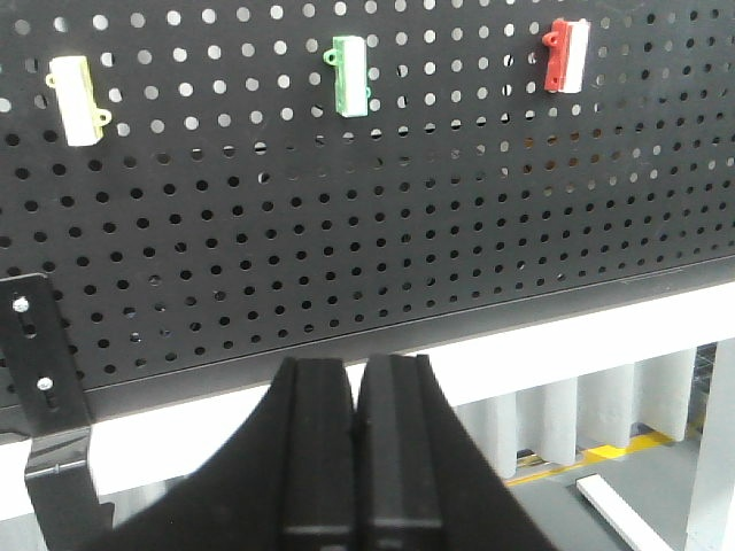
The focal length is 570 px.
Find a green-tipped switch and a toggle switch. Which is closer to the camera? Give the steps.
Green-tipped switch: pixel (350, 75), depth ≈ 27.8 cm
Toggle switch: pixel (569, 54), depth ≈ 31.0 cm
Comparison: 27.8 < 31.0
Closer to the camera: green-tipped switch
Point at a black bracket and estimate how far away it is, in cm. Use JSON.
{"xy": [40, 380], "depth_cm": 30.1}
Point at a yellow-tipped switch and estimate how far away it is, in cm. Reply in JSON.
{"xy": [79, 100], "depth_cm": 25.4}
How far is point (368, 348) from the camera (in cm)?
35.5
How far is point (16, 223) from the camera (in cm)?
27.6
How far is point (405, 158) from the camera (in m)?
0.324
